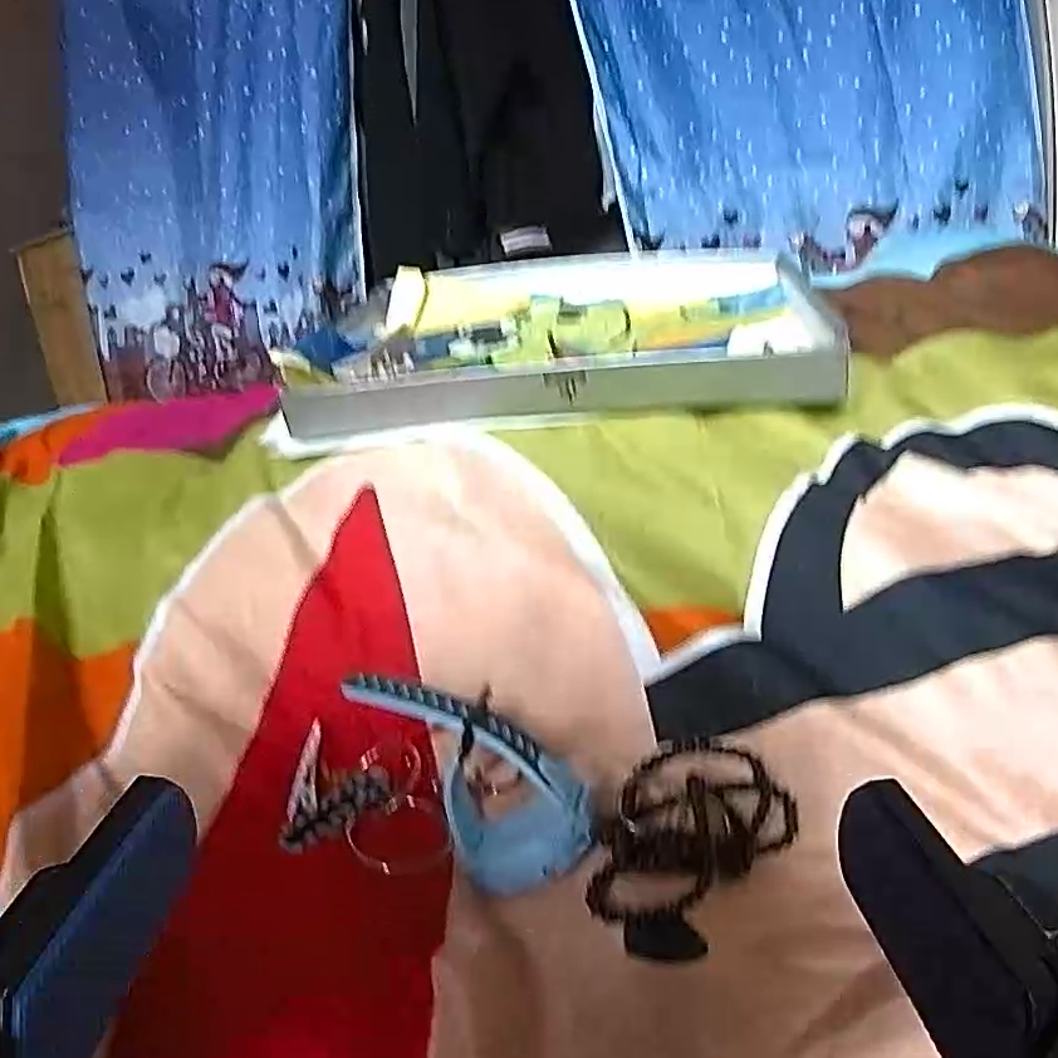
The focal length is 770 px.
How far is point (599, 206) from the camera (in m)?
1.189
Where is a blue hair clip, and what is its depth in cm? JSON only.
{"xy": [533, 843], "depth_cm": 27.7}
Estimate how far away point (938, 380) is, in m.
0.427
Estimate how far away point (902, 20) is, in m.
0.765
